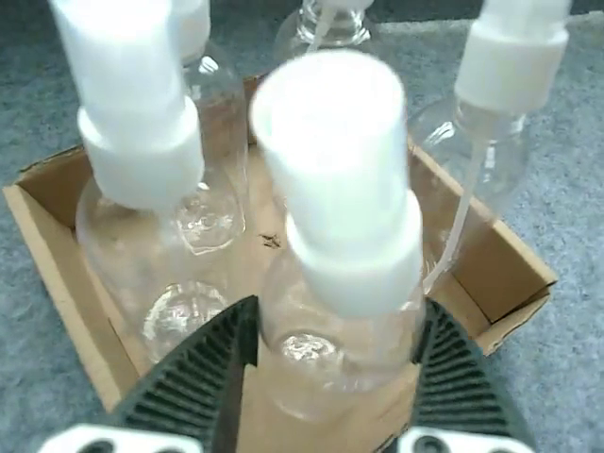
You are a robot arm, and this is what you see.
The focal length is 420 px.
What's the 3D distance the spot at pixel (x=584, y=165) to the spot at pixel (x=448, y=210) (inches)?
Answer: About 6.5 inches
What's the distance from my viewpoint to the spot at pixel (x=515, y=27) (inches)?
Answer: About 3.8 inches
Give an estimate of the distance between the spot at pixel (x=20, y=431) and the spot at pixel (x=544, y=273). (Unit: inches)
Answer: About 8.2 inches
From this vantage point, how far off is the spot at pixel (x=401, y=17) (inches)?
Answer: About 12.2 inches
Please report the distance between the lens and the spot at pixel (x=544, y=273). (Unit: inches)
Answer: About 6.5 inches
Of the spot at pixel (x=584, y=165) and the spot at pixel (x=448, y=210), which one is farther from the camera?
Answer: The spot at pixel (x=584, y=165)
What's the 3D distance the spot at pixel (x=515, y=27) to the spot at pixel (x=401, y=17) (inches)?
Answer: About 9.4 inches
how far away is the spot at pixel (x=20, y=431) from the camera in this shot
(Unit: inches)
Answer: About 6.2 inches
